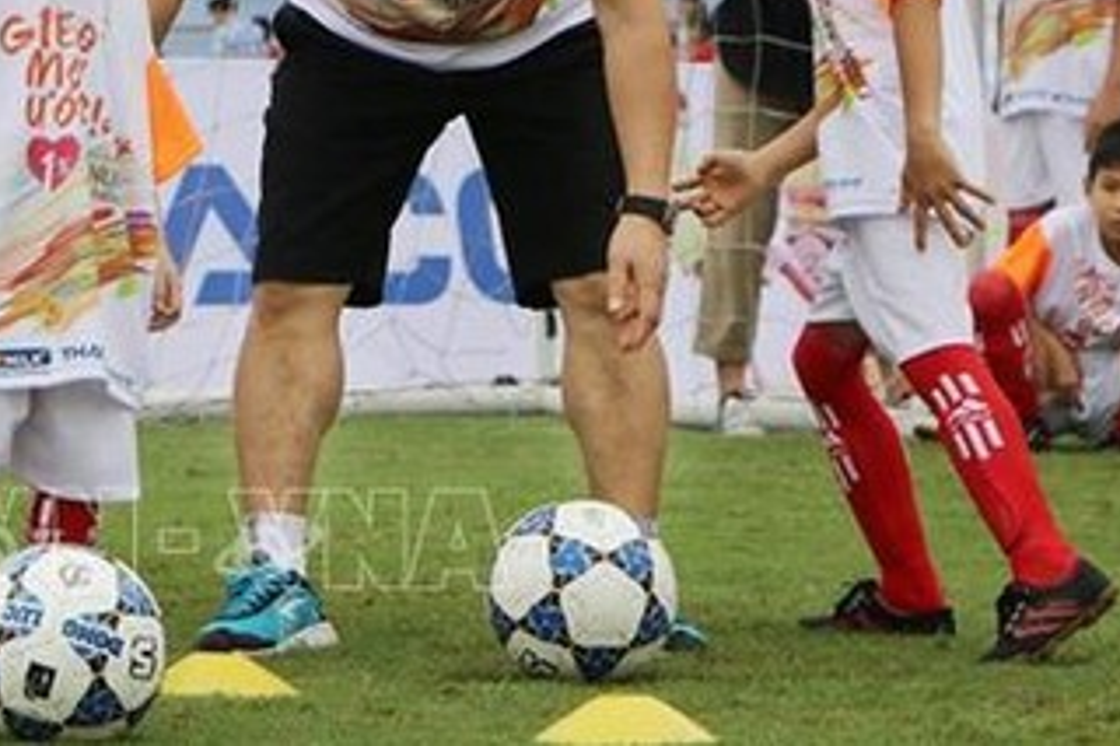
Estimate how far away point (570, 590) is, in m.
6.61
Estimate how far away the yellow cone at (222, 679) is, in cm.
660.2
